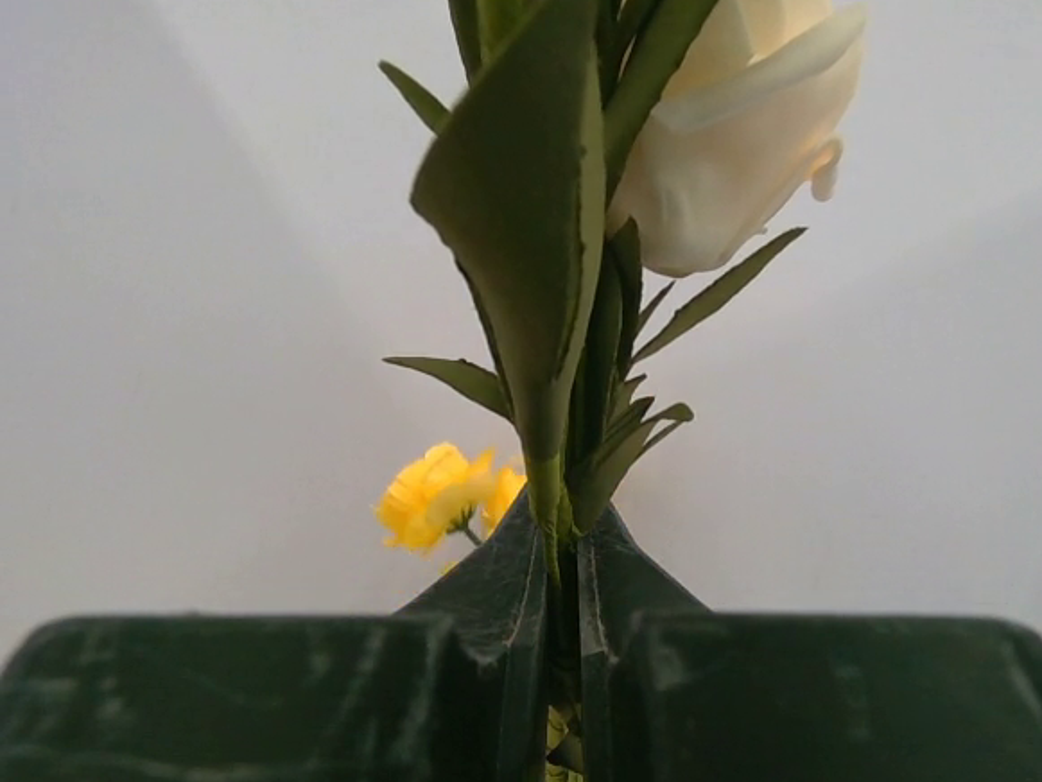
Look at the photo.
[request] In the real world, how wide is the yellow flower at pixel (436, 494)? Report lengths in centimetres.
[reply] Probably around 3.6 cm.
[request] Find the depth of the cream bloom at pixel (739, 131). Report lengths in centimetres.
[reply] It's roughly 9.9 cm from the lens.
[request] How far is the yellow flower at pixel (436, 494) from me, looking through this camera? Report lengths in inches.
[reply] Its depth is about 12.4 in.
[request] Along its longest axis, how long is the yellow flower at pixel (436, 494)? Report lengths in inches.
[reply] Looks like 2.4 in.
